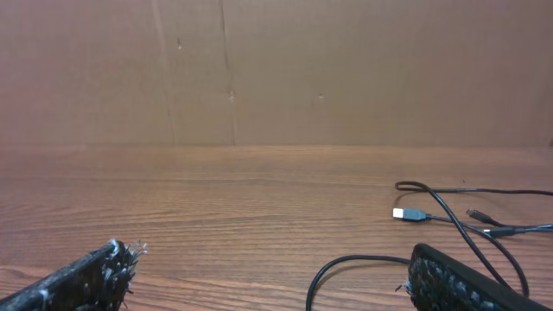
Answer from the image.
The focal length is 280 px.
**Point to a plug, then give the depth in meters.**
column 408, row 212, 0.38m

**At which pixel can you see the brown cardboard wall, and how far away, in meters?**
column 276, row 69, 0.57m

